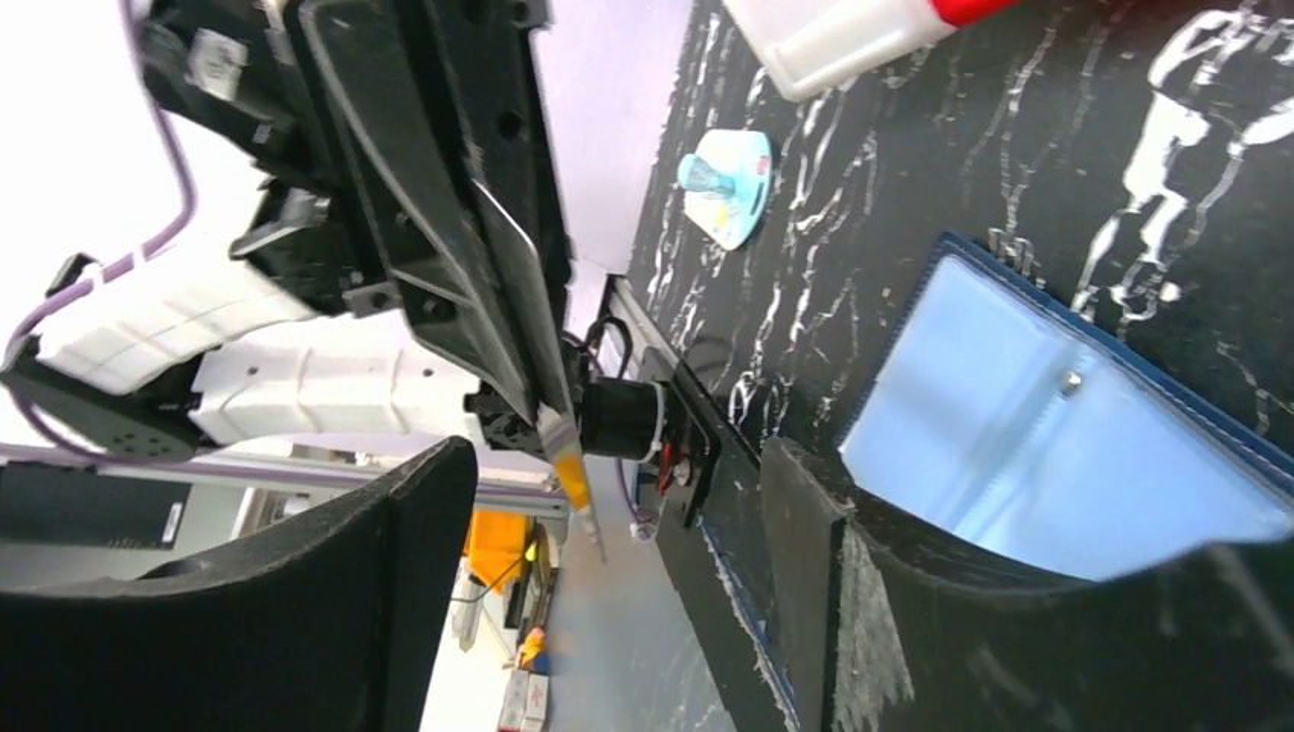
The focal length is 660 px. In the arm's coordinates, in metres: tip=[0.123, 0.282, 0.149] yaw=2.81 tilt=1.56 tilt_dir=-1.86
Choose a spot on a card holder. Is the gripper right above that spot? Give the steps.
Card holder: at (1026, 435)
Where the gripper would land: (1048, 518)
Gap right in the image ≈ 0.001 m
Gap up in the image ≈ 0.027 m
Image right, in the arm's axes = (cos(yaw), sin(yaw)) = (cos(2.81), sin(2.81)) = (-0.946, 0.326)
Image up, in the arm's axes = (-sin(yaw), cos(yaw)) = (-0.326, -0.946)
Move = gap right × image right + gap up × image up = 0.001 × (-0.946, 0.326) + 0.027 × (-0.326, -0.946) = (-0.010, -0.025) m
Goal = tip + move = (0.123, 0.282) + (-0.010, -0.025) = (0.113, 0.257) m
Distance to move = √((-0.010)² + (-0.025)²) = 0.027 m
Lined up (within 0.02 m)? 0.027 ≥ 0.02, so no
